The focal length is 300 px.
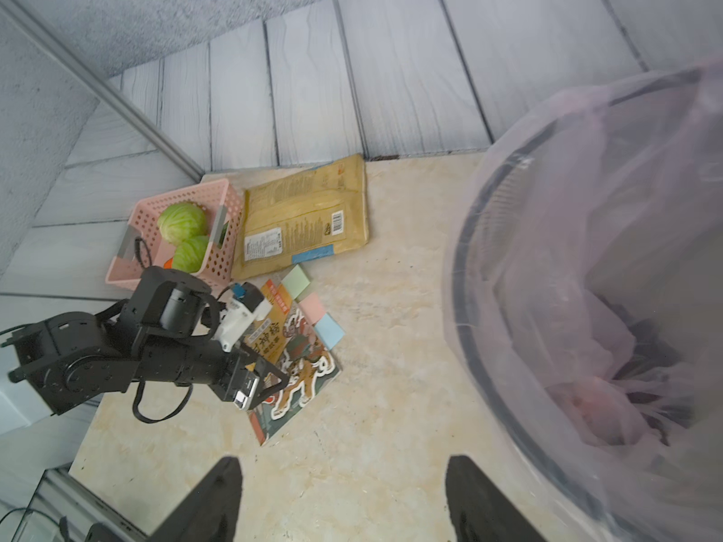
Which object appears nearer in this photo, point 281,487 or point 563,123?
point 563,123

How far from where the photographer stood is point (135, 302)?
30.6cm

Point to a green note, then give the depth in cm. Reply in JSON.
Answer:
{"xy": [298, 281], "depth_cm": 54.5}

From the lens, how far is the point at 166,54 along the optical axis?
0.61 metres

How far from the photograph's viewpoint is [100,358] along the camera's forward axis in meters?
0.27

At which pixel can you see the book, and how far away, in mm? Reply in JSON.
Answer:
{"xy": [298, 375], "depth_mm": 472}

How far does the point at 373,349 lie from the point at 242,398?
7.57 inches

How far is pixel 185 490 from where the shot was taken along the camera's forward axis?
1.520 feet

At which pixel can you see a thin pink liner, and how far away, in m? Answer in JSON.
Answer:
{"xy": [617, 235], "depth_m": 0.246}

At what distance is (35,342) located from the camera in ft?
0.80

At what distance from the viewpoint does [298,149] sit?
64.7 centimetres

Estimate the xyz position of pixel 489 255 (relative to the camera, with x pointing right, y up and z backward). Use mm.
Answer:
(81, 8, -200)

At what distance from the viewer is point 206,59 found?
0.57 meters

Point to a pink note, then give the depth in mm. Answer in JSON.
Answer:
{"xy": [311, 307], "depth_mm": 515}

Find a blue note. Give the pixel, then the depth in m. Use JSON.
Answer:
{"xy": [329, 331], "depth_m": 0.487}

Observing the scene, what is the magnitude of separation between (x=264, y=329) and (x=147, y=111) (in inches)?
22.42

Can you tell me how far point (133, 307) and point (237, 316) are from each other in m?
0.12

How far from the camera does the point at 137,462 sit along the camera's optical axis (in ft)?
1.68

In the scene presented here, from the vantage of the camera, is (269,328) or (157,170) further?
(157,170)

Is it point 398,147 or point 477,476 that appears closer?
point 477,476

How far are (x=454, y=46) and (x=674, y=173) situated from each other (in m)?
0.35

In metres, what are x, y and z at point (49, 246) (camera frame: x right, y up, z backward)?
(-0.648, 0.047, -0.589)
